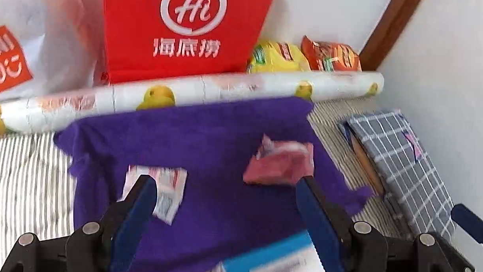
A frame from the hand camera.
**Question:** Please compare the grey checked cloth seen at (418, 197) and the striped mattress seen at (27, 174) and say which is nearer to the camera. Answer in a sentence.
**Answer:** Looking at the grey checked cloth seen at (418, 197) and the striped mattress seen at (27, 174), the camera sits closer to the striped mattress.

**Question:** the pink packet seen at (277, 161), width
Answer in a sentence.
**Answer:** A grasp on the pink packet seen at (277, 161) requires a jaw opening of about 5.5 centimetres.

